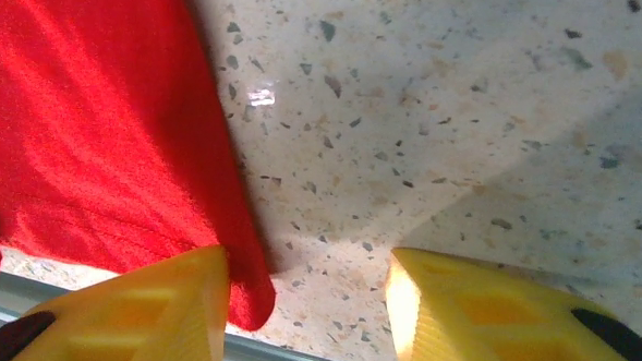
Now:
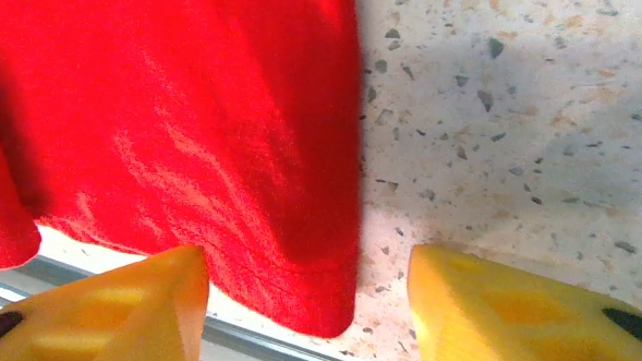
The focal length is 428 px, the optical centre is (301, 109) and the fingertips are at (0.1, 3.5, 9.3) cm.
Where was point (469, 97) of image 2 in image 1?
[318, 84]
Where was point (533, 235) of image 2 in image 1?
[414, 219]
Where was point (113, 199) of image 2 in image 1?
[44, 212]
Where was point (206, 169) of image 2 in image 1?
[104, 172]
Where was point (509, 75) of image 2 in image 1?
[348, 58]
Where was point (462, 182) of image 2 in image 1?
[336, 172]
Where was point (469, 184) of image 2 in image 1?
[343, 173]
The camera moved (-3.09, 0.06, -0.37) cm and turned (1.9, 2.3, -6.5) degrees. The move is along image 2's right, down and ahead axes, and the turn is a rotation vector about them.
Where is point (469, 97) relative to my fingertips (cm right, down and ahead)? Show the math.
In image 1: (318, 84)
Lens distortion: small
Corrected for the turn = (318, 84) rotated by (-1.9, -2.3, 6.5) degrees = (303, 99)
Shift in x = 303 - 469 = -166 px
Pixels from centre = 303 - 301 = 2 px
Depth = (focal length × move right - pixels from centre × move ahead) / shift = (428 × (-3.09) - 2 × (-0.37)) / (-166) = (-1322.52 - (-0.74)) / (-166) = -1321.78 / (-166) = 8.0 cm
Right of the camera = (x - centre x) × depth / focal length = (469 - 301) × 8.0 / 428 = 3.1 cm
Down from the camera = (y - centre y) × depth / focal length = (97 - 109) × 8.0 / 428 = -0.2 cm
Offset = (right, down, depth) - fingertips = (3.1, -0.2, 8.0) - (0.1, 3.5, 9.3) = (3.0, -3.7, -1.3) cm
Would closing now pinch that exact spot? no
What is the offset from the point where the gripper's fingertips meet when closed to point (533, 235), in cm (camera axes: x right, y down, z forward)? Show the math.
In image 1: (414, 219)
Lens distortion: small
Corrected for the turn = (414, 219) rotated by (-1.9, -2.3, 6.5) degrees = (383, 244)
Shift in x = 383 - 533 = -150 px
Pixels from centre = 383 - 301 = 82 px
Depth = (focal length × move right - pixels from centre × move ahead) / shift = (428 × (-3.09) - 82 × (-0.37)) / (-150) = (-1322.52 - (-30.34)) / (-150) = -1292.18 / (-150) = 8.6 cm
Right of the camera = (x - centre x) × depth / focal length = (533 - 301) × 8.6 / 428 = 4.7 cm
Down from the camera = (y - centre y) × depth / focal length = (235 - 109) × 8.6 / 428 = 2.5 cm
Offset = (right, down, depth) - fingertips = (4.7, 2.5, 8.6) - (0.1, 3.5, 9.3) = (4.6, -1.0, -0.7) cm
Would closing now pinch that exact spot? maybe
